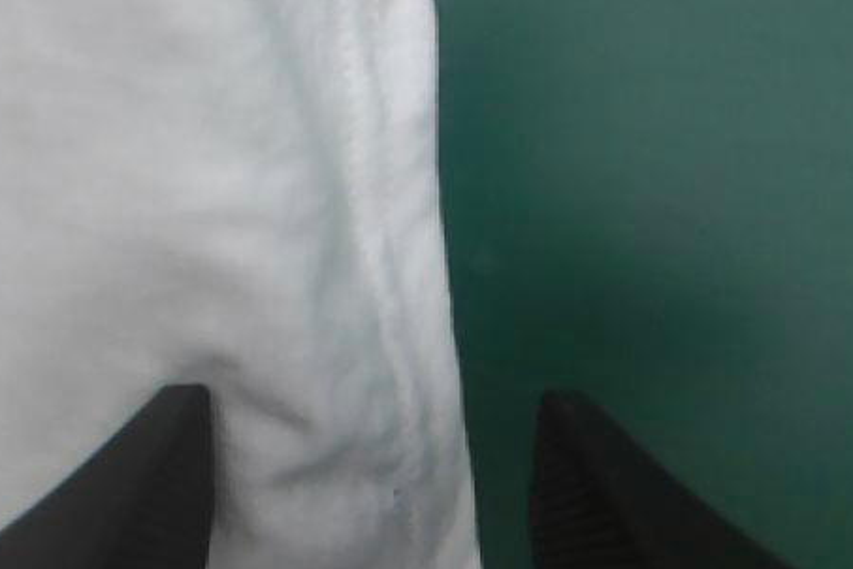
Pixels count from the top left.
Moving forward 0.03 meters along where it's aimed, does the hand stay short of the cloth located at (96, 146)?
No.
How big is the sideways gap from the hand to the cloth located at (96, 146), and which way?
Relative to the jaws, the side-to-side position of the cloth located at (96, 146) is 3.6 centimeters left.
